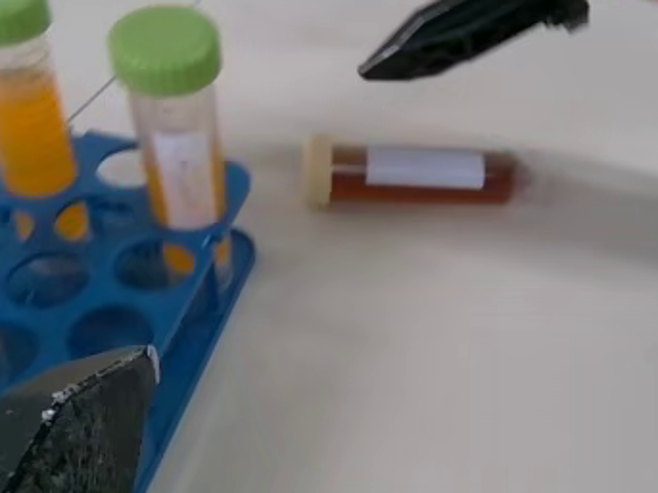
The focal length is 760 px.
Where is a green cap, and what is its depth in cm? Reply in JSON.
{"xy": [165, 45], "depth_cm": 23.5}
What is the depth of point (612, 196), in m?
0.396
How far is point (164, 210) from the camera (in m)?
0.277
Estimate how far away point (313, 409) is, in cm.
28.5
